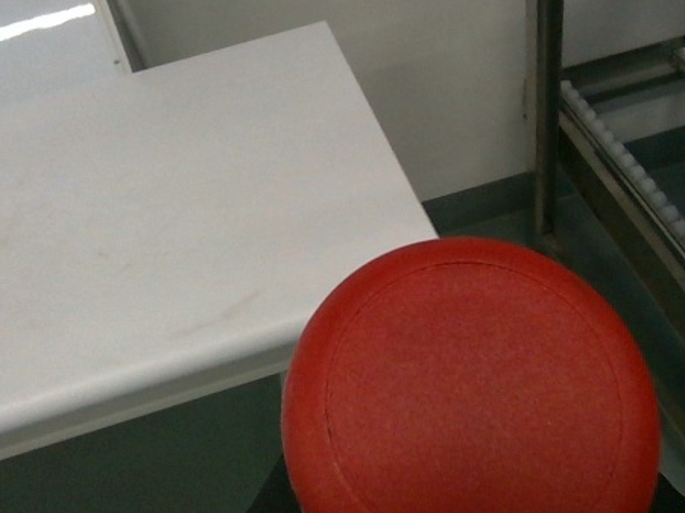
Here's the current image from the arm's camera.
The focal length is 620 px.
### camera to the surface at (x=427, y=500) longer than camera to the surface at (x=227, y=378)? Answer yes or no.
no

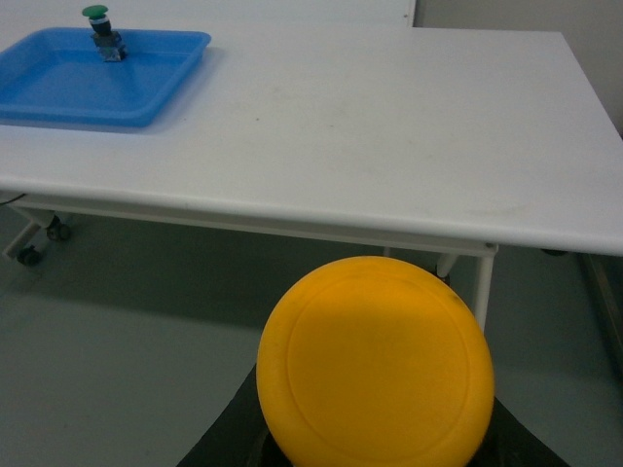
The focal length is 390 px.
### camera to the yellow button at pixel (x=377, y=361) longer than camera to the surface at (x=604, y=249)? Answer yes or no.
no

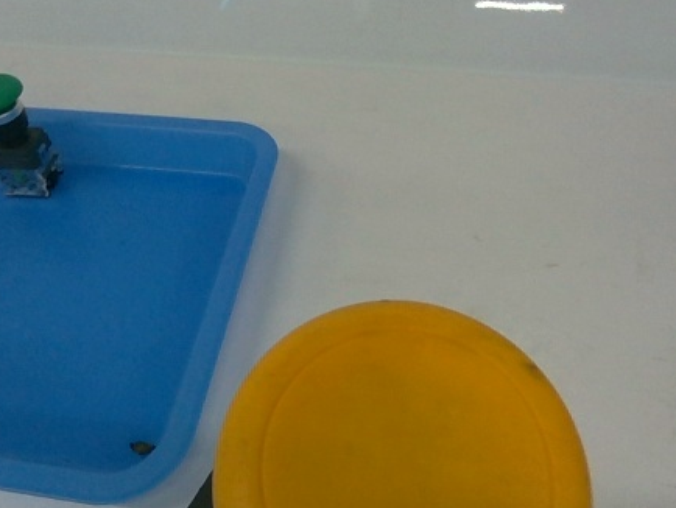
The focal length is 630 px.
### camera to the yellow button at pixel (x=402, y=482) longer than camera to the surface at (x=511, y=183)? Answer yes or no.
no

